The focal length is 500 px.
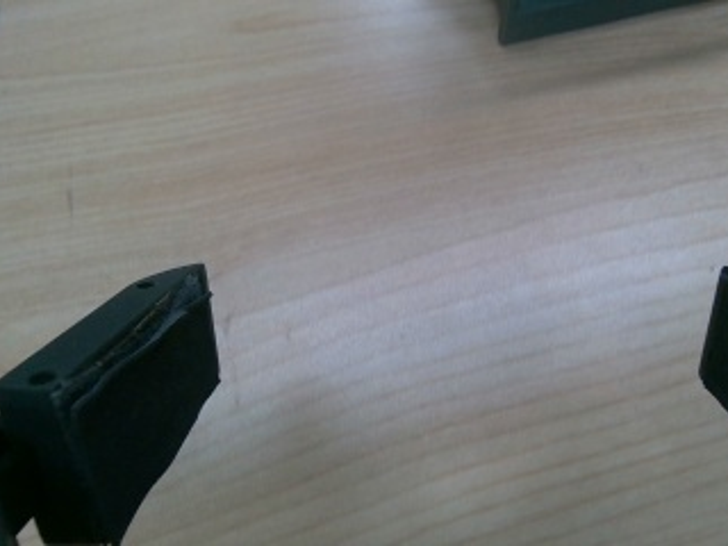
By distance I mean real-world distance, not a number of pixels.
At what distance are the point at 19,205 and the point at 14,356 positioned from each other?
0.05 meters

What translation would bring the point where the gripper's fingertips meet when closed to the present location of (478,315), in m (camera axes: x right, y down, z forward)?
(0.011, 0.009, 0.021)

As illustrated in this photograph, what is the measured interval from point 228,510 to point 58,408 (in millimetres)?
74

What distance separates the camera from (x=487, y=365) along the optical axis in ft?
0.41

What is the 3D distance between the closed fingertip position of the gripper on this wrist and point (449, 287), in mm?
25

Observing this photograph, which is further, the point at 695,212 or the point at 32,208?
the point at 32,208

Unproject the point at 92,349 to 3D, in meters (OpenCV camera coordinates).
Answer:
(-0.034, 0.010, 0.066)

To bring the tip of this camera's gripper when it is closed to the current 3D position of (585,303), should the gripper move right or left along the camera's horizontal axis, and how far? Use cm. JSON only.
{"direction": "right", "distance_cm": 4.1}

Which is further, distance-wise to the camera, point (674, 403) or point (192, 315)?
point (674, 403)

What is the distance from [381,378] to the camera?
12.8 cm

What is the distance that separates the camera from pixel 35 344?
0.462 ft

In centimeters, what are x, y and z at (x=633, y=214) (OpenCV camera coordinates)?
(7.9, -1.7, 13.7)

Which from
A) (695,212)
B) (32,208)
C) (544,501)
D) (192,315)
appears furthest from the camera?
(32,208)

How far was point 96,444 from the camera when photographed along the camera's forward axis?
64 millimetres

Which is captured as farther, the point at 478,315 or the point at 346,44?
the point at 346,44

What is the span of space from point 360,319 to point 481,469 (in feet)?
0.16

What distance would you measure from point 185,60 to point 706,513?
7.99 inches

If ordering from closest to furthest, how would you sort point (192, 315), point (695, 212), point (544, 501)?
point (192, 315) → point (544, 501) → point (695, 212)

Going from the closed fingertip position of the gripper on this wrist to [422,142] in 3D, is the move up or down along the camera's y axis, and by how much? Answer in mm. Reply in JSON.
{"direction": "up", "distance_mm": 43}

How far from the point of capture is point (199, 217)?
15.1 centimetres

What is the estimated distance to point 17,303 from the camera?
0.479ft

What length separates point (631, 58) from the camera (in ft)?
0.52

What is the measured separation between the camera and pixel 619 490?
4.43 inches

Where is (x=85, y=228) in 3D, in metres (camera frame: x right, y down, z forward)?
(-0.082, -0.013, 0.153)

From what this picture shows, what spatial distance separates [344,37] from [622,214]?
11.0 centimetres

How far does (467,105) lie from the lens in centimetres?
15.7

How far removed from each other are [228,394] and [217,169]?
6.9 centimetres
